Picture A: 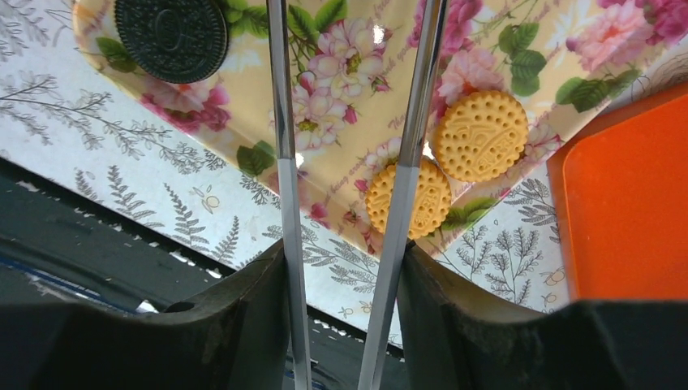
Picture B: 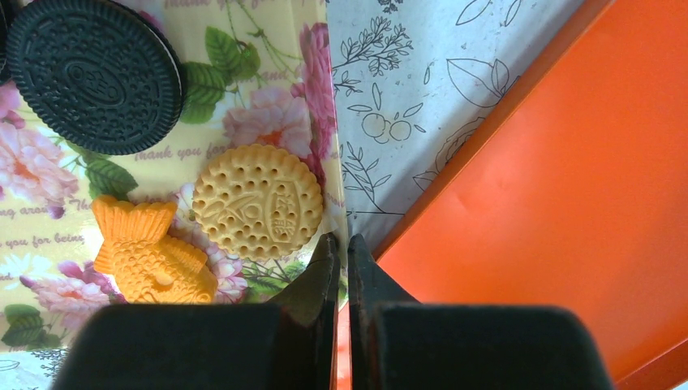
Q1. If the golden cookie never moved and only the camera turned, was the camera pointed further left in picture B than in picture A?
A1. no

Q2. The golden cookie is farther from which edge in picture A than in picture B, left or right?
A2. left

